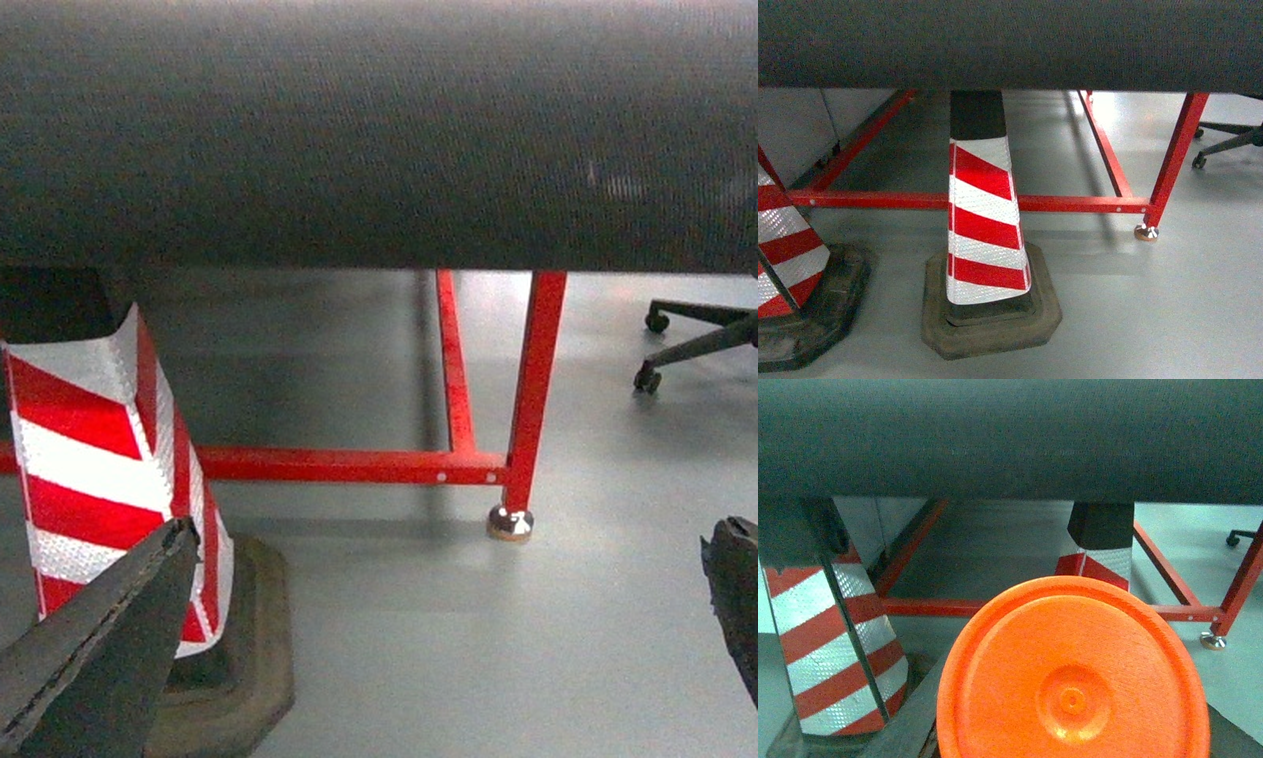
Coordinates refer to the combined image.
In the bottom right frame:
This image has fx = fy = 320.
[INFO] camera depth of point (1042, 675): 6.2 cm
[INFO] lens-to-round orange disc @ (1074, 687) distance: 6.2 cm
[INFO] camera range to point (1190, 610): 103.8 cm
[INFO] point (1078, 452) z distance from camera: 19.7 cm
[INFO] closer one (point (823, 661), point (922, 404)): point (922, 404)
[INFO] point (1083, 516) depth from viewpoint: 57.8 cm
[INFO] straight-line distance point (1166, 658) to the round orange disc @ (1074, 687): 1.9 cm
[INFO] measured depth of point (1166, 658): 6.3 cm
